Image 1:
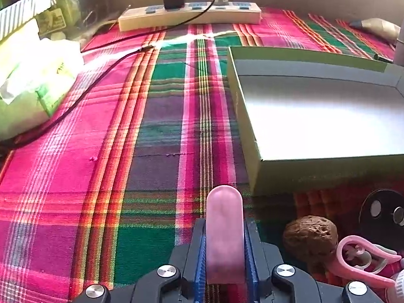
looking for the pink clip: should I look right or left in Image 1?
right
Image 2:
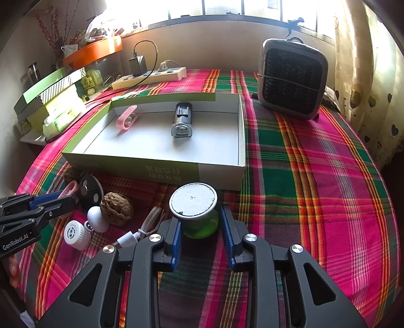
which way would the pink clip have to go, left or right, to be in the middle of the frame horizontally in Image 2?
right
